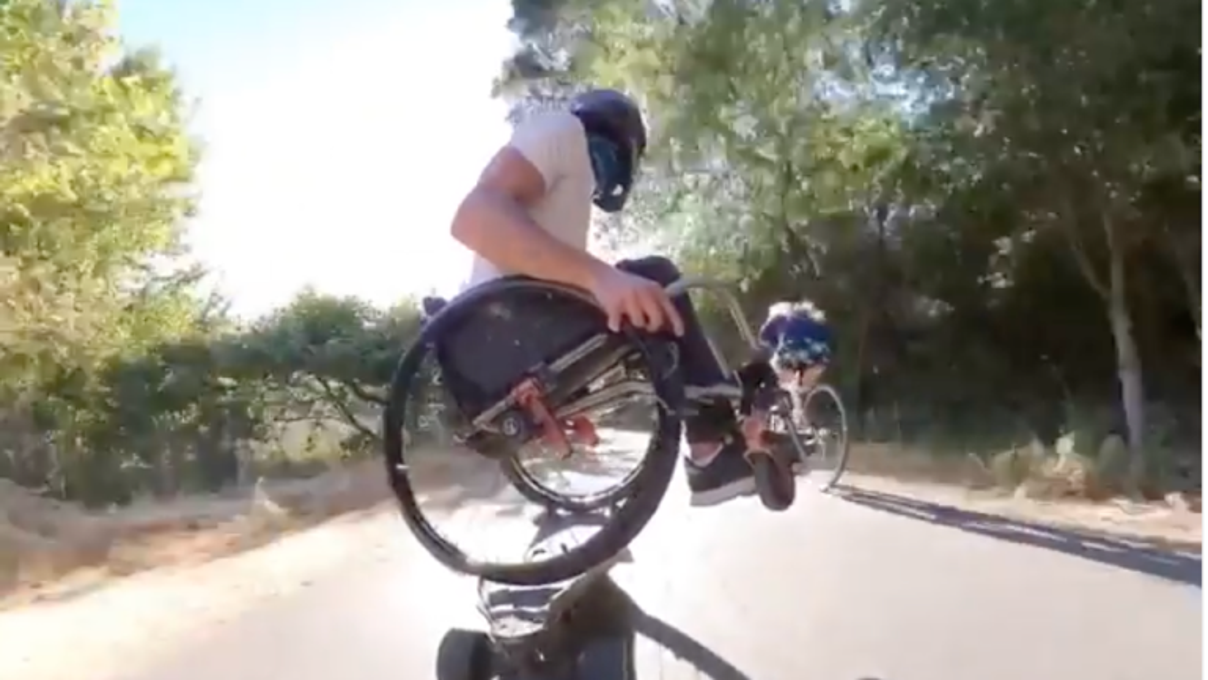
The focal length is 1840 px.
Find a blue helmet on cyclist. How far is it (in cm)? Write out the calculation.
Position in the image: (612, 144)
Opposite edges: (606, 90), (618, 210)
Size in pixels = √((618 - 606)² + (210 - 90)²) = 121 px
Physical size ≈ 25.5 cm
Distance = focal length × physical size / size in pixels = 1840 × 25.5 / 121 = 387.8 cm
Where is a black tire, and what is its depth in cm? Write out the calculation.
Position in the image: (637, 488)
Opposite edges: (392, 381), (659, 498)
Size in pixels = √((659 - 392)² + (498 - 381)²) = 292 px
Physical size ≈ 58.9 cm
Distance = focal length × physical size / size in pixels = 1840 × 58.9 / 292 = 371.2 cm
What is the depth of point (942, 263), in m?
5.568
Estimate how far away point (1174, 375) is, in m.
5.069
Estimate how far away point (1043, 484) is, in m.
5.643
